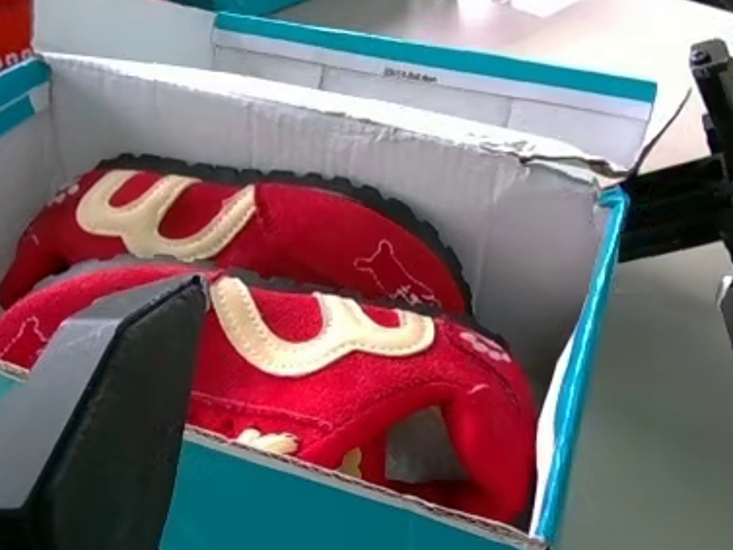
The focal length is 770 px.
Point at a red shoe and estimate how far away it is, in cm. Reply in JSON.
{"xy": [296, 228], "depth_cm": 22.2}
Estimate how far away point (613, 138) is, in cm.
26.6
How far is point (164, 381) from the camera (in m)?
0.09
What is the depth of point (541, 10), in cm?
55.5
